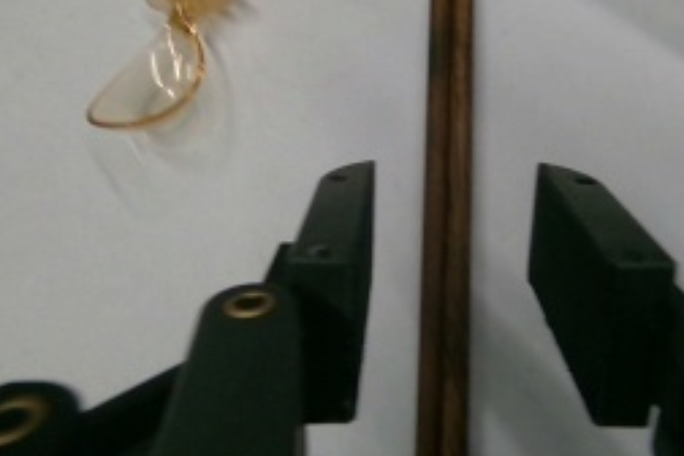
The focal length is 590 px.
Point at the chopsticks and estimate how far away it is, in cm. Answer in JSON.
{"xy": [446, 4], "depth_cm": 17.2}
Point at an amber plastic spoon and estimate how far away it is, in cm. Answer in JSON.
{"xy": [177, 55], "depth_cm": 17.0}
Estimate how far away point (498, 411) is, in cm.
12.1
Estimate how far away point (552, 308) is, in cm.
9.1
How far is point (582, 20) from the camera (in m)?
0.166
